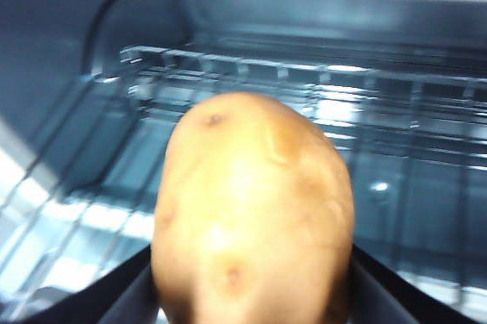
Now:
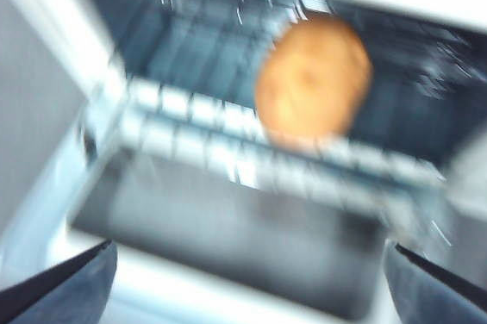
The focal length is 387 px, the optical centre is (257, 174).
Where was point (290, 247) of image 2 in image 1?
out of view
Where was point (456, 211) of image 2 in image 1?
out of view
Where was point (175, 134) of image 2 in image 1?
hidden
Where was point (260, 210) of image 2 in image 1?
out of view
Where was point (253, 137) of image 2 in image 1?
hidden
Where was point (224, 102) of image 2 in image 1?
hidden
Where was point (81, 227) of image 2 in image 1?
out of view
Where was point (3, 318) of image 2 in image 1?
on the gripper
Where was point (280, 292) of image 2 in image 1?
out of view
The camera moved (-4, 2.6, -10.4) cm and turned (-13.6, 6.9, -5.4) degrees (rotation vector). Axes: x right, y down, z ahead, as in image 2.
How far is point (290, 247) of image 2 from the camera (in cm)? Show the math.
In image 1: out of view, so can't triangulate
Estimated depth ≈ 31.0 cm
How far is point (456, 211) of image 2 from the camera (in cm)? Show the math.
In image 1: out of view, so can't triangulate
Estimated depth ≈ 32.2 cm
